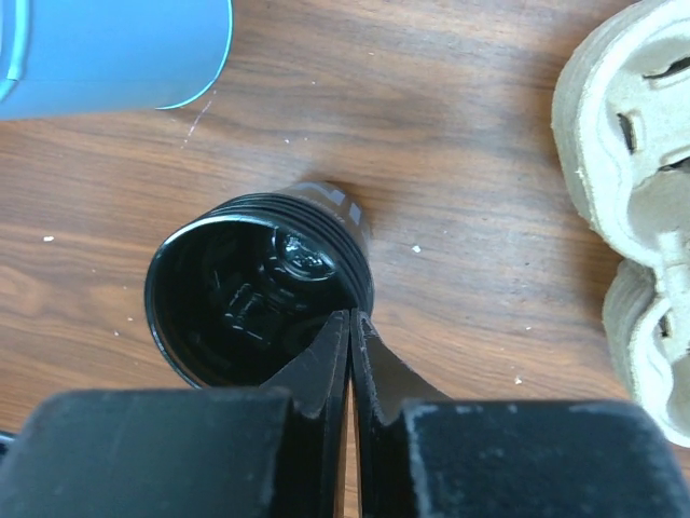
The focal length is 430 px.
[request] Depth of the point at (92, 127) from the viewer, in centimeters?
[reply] Roughly 27.9 centimeters.
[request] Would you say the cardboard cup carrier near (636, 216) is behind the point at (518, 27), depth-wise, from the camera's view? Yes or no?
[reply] No.
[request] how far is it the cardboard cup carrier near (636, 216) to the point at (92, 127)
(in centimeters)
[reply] Roughly 32.1 centimeters.
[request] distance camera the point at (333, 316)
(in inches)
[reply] Roughly 5.4 inches.
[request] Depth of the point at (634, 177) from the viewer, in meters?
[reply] Roughly 0.205 meters.
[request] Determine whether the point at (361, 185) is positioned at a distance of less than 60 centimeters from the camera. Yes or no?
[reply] Yes.
